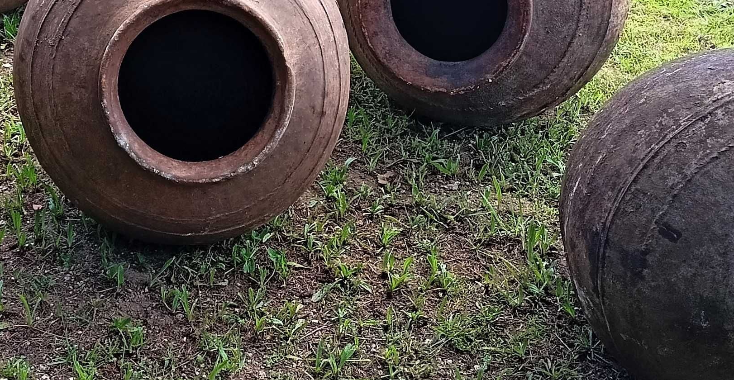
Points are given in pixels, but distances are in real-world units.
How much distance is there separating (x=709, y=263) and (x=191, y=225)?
148cm

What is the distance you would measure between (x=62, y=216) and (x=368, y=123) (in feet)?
4.31

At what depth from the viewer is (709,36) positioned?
5.04 m

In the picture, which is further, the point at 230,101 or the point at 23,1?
the point at 23,1

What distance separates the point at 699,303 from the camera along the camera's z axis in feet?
8.75

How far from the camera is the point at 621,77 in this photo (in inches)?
186

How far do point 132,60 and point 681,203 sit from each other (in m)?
1.61

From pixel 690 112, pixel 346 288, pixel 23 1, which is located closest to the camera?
pixel 690 112

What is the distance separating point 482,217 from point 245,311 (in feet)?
3.27

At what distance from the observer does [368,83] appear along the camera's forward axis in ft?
15.0

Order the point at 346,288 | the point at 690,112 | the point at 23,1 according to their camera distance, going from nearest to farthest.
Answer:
the point at 690,112, the point at 346,288, the point at 23,1

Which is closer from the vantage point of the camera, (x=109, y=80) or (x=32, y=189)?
(x=109, y=80)

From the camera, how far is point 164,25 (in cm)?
308

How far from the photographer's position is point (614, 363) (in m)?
3.36

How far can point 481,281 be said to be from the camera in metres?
3.63

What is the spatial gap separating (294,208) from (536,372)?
3.52ft

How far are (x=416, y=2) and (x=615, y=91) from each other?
3.23ft

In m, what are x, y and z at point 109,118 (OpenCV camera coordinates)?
(-0.74, -0.21, 2.94)

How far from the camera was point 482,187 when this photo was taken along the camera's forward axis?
4.04 metres

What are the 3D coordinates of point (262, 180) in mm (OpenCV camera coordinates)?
(-319, -29, 3149)

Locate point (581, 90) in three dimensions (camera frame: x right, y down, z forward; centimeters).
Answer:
(93, -44, 459)

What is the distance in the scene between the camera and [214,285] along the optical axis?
348 cm

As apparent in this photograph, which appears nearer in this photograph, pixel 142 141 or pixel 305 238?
pixel 142 141
